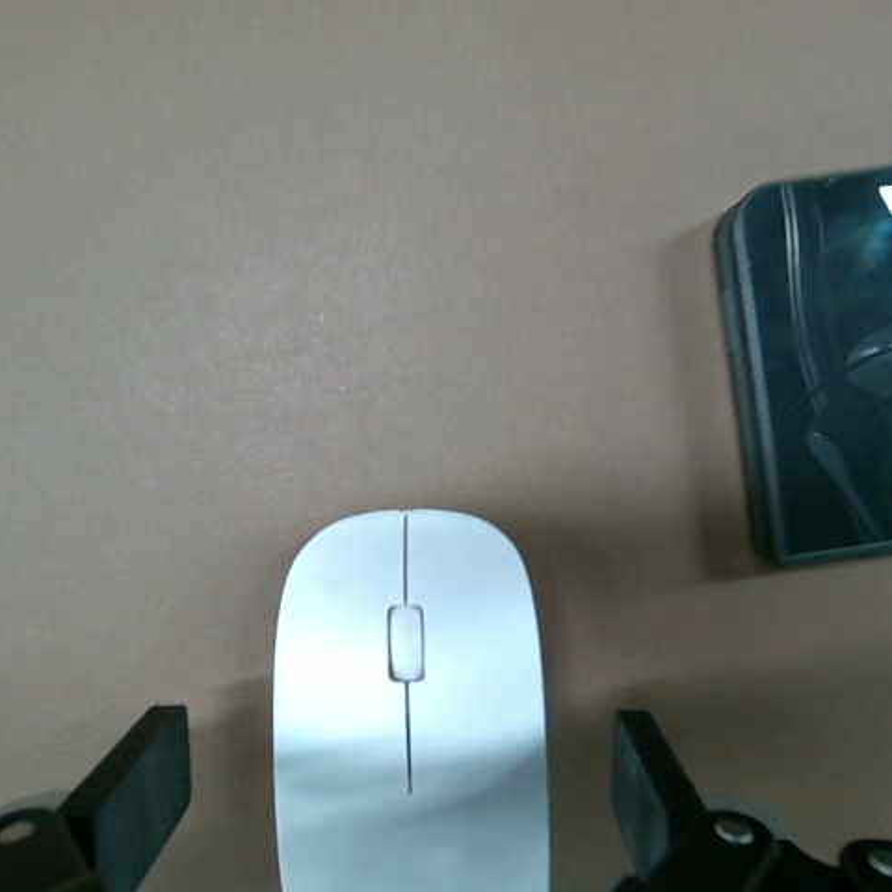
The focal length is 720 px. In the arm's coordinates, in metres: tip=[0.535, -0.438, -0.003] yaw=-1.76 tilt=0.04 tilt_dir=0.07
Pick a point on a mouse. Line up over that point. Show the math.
Mouse: at (411, 727)
Going straight down, the gripper lands at: (402, 726)
Gap right in the picture ≈ 0.003 m
Gap up in the picture ≈ 0.009 m
Picture right, in the arm's axes = (cos(yaw), sin(yaw)) = (cos(-1.76), sin(-1.76)) = (-0.188, -0.982)
Picture up, in the arm's axes = (-sin(yaw), cos(yaw)) = (0.982, -0.188)
Move = gap right × picture right + gap up × picture up = 0.003 × (-0.188, -0.982) + 0.009 × (0.982, -0.188) = (0.008, -0.005) m
New position = tip + move = (0.535, -0.438) + (0.008, -0.005) = (0.543, -0.443) m
Length of the move = √(0.008² + (-0.005)²) = 0.009 m
Lined up to begin with (within 0.02 m)? 0.009 < 0.02, so yes
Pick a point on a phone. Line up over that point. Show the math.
Phone: at (889, 363)
Going straight down, the gripper lands at: (402, 726)
Gap right in the picture ≈ 0.109 m
Gap up in the picture ≈ 0.080 m
Picture right, in the arm's axes = (cos(yaw), sin(yaw)) = (cos(-1.76), sin(-1.76)) = (-0.188, -0.982)
Picture up, in the arm's axes = (-sin(yaw), cos(yaw)) = (0.982, -0.188)
Move = gap right × picture right + gap up × picture up = 0.109 × (-0.188, -0.982) + 0.080 × (0.982, -0.188) = (0.058, -0.122) m
New position = tip + move = (0.535, -0.438) + (0.058, -0.122) = (0.593, -0.560) m
Length of the move = √(0.058² + (-0.122)²) = 0.135 m
Lined up to begin with (within 0.02 m)? 0.135 ≥ 0.02, so no
